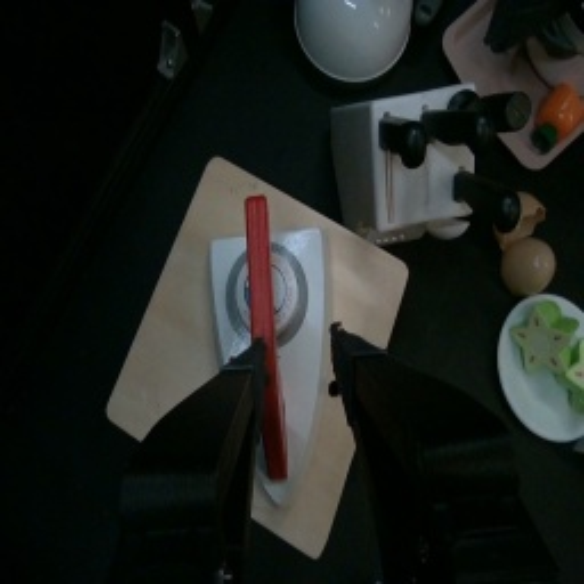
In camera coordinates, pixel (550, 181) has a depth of 36.7 cm.
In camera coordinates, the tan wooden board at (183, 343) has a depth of 21.7 cm.
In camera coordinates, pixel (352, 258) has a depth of 22.2 cm.
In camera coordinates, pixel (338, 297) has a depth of 21.9 cm.
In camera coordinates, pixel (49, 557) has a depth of 33.4 cm.
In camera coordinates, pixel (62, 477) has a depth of 34.3 cm.
